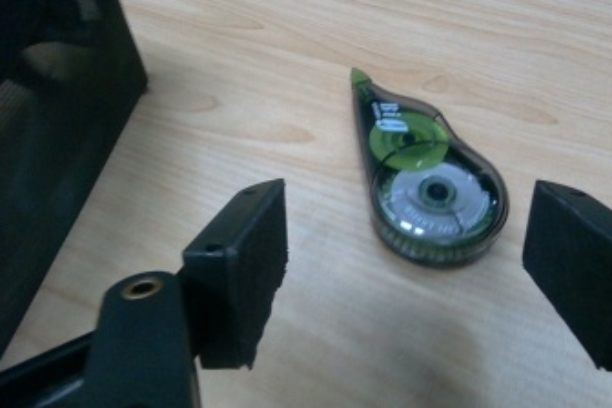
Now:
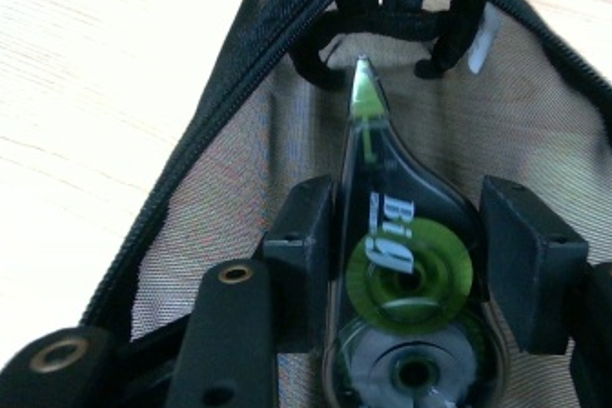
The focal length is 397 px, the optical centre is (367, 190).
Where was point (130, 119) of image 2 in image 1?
out of view
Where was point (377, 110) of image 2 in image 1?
moved
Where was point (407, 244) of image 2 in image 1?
moved
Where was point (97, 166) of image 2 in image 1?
out of view
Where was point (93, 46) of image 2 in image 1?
out of view
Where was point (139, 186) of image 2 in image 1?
out of view
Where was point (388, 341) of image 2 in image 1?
moved
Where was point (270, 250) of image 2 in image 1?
on the gripper
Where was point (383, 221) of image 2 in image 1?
moved
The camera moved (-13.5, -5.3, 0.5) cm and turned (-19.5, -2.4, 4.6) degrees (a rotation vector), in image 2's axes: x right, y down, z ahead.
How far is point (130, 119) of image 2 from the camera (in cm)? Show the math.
Same point in image 1: out of view, so can't triangulate
Depth ≈ 16.6 cm
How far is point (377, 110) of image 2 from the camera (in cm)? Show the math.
Same point in image 1: it moved, so can't triangulate
Depth ≈ 9.6 cm
